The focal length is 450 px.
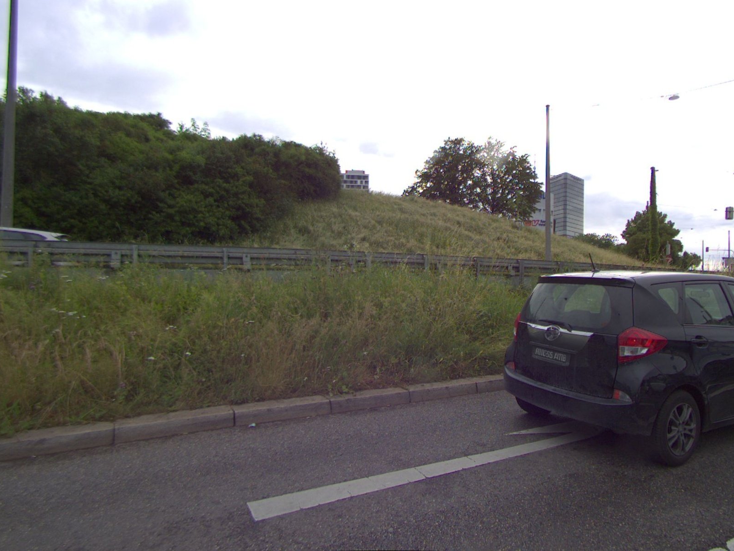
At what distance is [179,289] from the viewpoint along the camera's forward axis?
6552 millimetres

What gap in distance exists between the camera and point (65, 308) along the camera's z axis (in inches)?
219

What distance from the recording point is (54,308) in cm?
504

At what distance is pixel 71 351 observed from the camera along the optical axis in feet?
16.5

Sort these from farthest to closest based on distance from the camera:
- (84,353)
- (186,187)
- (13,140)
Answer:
(186,187) > (13,140) > (84,353)

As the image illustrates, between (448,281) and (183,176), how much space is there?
18665 millimetres

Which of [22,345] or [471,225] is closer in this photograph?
[22,345]

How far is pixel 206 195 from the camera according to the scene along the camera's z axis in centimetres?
2280

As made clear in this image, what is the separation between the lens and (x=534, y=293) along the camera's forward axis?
4419 millimetres

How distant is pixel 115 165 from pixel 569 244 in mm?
34986

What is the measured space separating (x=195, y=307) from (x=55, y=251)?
9.11ft

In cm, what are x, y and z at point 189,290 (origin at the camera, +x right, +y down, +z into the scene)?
(-256, 21, 669)

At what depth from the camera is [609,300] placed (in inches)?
149

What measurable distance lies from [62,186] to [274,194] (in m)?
9.99

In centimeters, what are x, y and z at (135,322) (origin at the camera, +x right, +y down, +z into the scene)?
(-277, 54, 556)

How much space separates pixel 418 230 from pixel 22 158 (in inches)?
824

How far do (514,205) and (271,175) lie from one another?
2648cm

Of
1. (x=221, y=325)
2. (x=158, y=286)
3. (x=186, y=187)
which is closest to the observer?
(x=221, y=325)

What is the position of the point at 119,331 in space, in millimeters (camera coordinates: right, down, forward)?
(-2963, 644, 5572)

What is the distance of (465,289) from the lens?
334 inches

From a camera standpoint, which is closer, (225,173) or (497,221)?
(225,173)

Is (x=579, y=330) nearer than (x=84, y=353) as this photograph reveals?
Yes

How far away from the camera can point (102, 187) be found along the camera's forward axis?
20.1m
